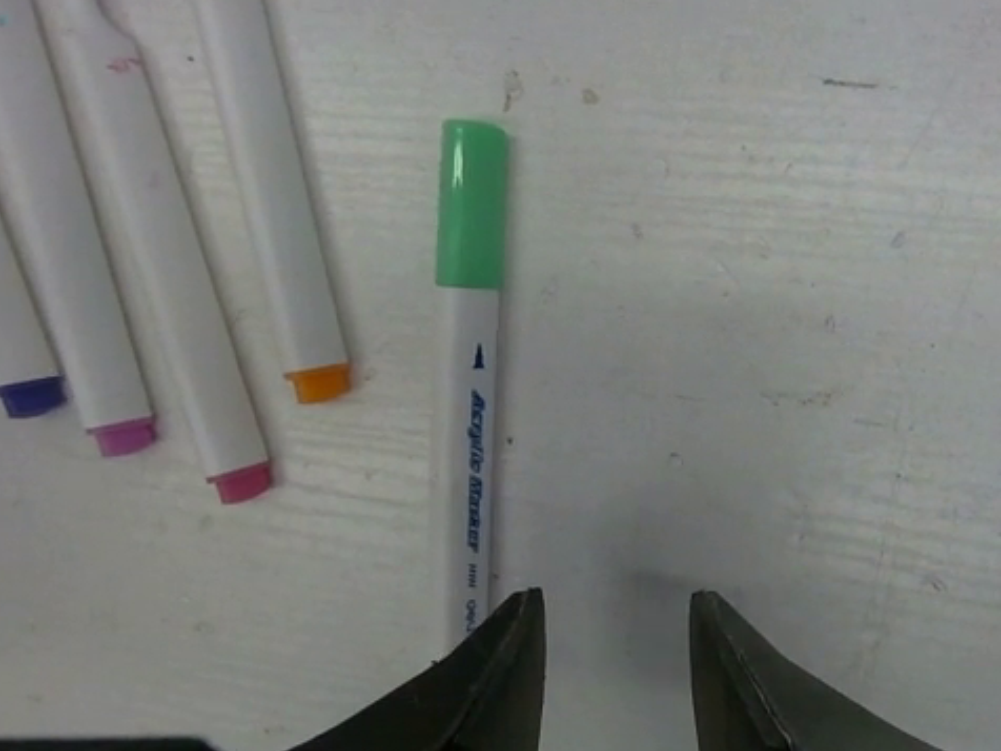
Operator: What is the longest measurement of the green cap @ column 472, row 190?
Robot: Based on the photo, the length of the green cap @ column 472, row 190 is estimated at 0.031 m.
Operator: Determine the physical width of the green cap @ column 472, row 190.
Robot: The green cap @ column 472, row 190 is roughly 0.012 m across.
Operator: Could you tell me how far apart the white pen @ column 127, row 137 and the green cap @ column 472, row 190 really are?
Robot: The green cap @ column 472, row 190 lies at a distance from the white pen @ column 127, row 137 of about 0.070 m.
